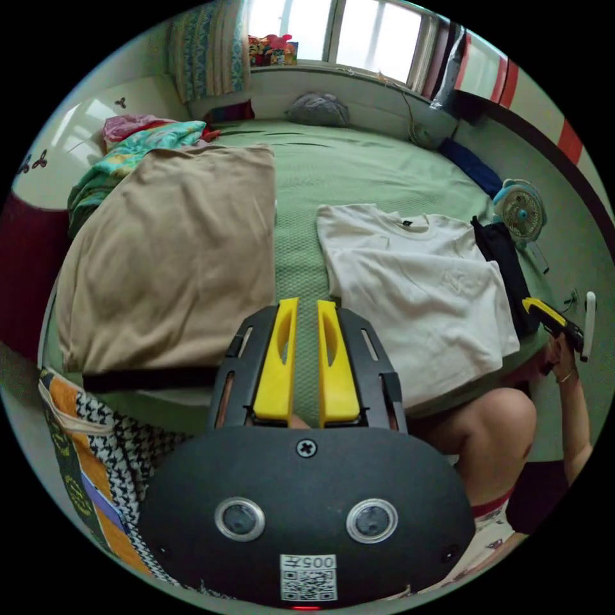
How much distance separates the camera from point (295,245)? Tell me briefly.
From where the picture was taken, point (295,245) is about 307mm away.
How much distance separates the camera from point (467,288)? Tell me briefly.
From where the picture was taken, point (467,288) is about 326mm away.
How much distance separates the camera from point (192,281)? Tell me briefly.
From where the picture was taken, point (192,281) is about 171mm away.
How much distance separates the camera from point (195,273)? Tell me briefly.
From where the picture was taken, point (195,273) is about 173mm away.
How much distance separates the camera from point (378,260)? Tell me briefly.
From where the picture was taken, point (378,260) is about 315mm away.
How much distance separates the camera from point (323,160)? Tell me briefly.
From where the picture was taken, point (323,160) is about 479mm away.
